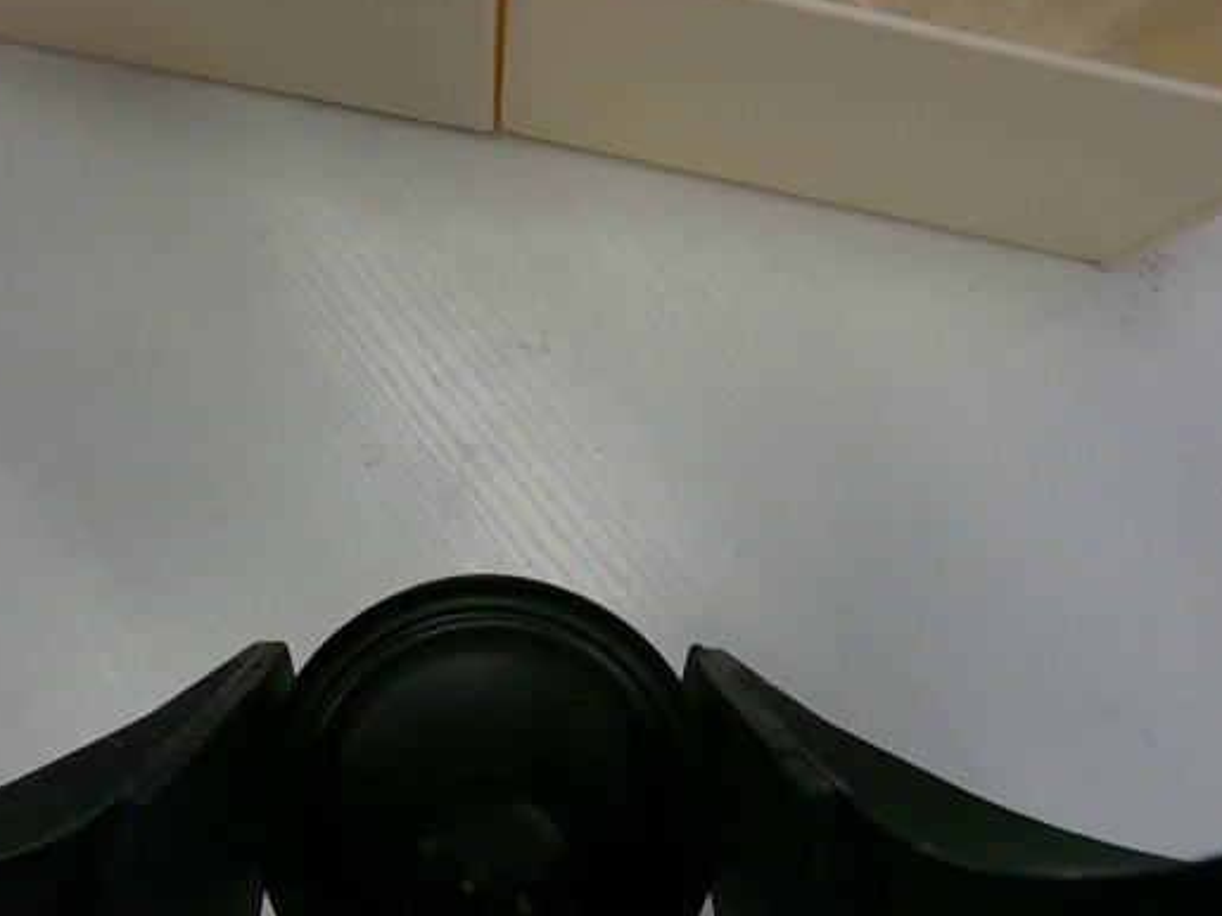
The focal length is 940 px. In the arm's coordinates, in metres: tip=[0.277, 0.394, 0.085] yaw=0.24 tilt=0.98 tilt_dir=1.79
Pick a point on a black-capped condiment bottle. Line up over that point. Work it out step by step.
Black-capped condiment bottle: pixel (494, 812)
Where the gripper would land: (485, 665)
Gap right in the picture ≈ 0.000 m
Gap up in the picture ≈ -0.016 m
Picture right, in the arm's axes = (cos(yaw), sin(yaw)) = (cos(0.24), sin(0.24)) = (0.971, 0.238)
Picture up, in the arm's axes = (-sin(yaw), cos(yaw)) = (-0.238, 0.971)
Move = gap right × picture right + gap up × picture up = 0.000 × (0.971, 0.238) + (-0.016) × (-0.238, 0.971) = (0.004, -0.016) m
Goal = tip + move = (0.277, 0.394) + (0.004, -0.016) = (0.281, 0.378) m
Length of the move = √(0.004² + (-0.016)²) = 0.016 m
Already lined up (within 0.02 m)? 0.016 < 0.02, so yes
